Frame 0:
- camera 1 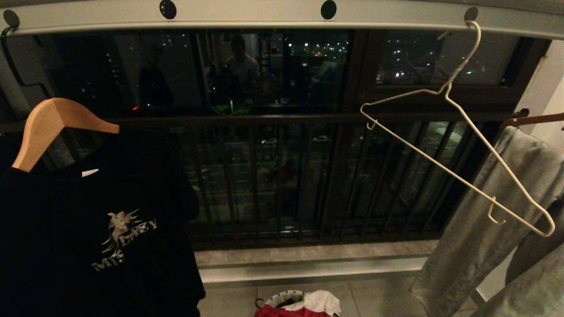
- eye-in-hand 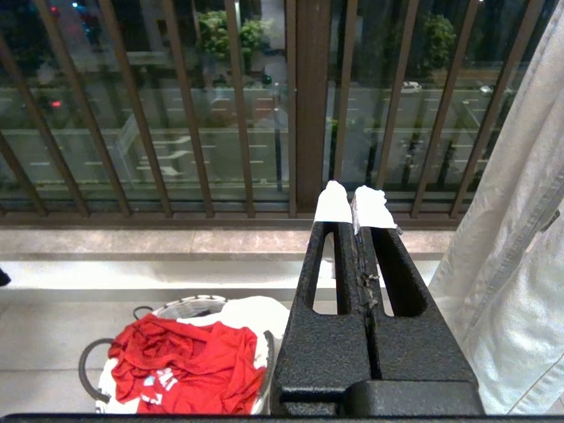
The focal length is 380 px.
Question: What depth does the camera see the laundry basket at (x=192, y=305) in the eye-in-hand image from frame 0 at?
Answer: 998 millimeters

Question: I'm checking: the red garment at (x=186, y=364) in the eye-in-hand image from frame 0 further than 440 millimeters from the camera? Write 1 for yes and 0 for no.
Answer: 1

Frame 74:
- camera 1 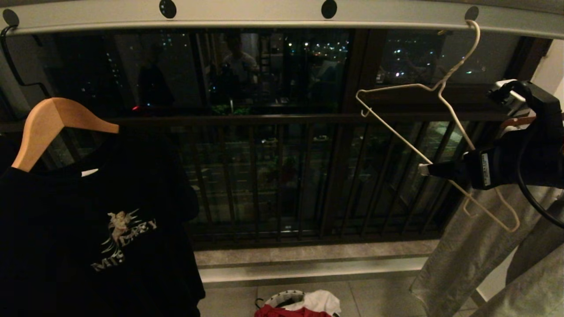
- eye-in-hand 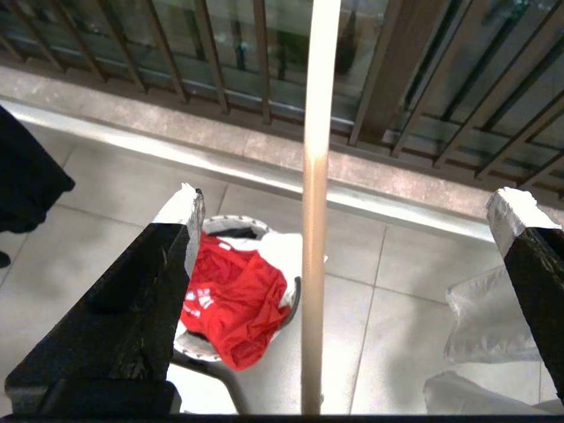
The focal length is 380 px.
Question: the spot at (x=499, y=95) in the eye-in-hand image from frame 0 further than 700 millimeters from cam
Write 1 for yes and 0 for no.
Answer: 1

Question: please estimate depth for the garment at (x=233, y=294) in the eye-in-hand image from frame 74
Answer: 930 millimeters

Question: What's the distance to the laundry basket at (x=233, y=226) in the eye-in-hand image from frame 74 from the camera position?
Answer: 1058 millimeters

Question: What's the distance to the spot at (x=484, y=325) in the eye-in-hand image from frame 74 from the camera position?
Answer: 697 millimeters

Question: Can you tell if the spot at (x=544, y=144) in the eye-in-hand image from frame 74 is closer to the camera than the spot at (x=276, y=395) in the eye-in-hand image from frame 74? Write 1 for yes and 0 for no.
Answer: 1

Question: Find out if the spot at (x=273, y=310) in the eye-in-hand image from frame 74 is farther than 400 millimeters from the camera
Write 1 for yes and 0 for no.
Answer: 1

